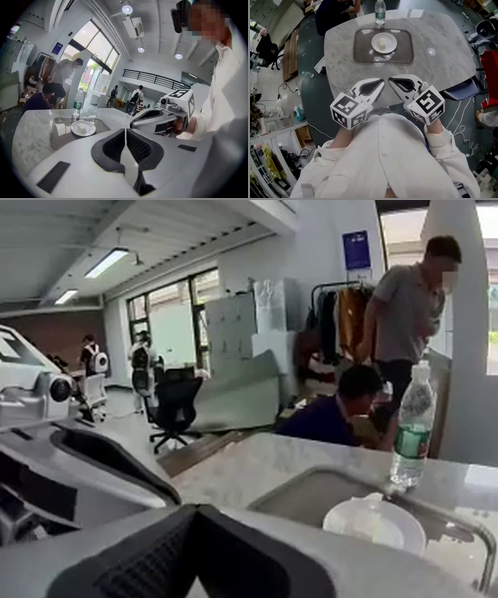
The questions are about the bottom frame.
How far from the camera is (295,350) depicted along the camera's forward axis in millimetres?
2967

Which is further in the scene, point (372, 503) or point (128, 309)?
point (128, 309)

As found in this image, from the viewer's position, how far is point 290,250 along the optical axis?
3.004m

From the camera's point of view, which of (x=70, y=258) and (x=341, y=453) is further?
(x=70, y=258)

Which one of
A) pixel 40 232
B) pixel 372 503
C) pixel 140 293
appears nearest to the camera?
pixel 372 503

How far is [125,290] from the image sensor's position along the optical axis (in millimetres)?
4660

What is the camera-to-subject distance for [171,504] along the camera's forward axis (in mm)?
116

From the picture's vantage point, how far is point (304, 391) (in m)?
3.109

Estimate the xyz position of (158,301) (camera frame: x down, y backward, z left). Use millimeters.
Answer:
(-2181, -4771, 1951)

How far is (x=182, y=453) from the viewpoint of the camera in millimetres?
2469

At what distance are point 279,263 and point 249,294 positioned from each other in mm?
679

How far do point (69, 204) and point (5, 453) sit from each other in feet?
9.908

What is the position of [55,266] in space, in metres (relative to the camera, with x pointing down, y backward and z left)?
(-2.253, -2.832, 3.167)

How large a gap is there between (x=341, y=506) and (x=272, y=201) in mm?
3194

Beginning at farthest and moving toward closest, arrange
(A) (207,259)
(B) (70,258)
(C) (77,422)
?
1. (A) (207,259)
2. (B) (70,258)
3. (C) (77,422)

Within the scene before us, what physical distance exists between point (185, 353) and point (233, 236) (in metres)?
2.436

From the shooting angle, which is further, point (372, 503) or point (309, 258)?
point (309, 258)

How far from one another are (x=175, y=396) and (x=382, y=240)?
310.7 cm

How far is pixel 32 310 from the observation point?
142.98 inches

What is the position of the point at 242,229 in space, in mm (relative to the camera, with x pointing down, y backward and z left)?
(-2528, -3141, 3)

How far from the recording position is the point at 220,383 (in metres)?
3.357

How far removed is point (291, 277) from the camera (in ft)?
10.144

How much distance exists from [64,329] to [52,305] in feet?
2.006
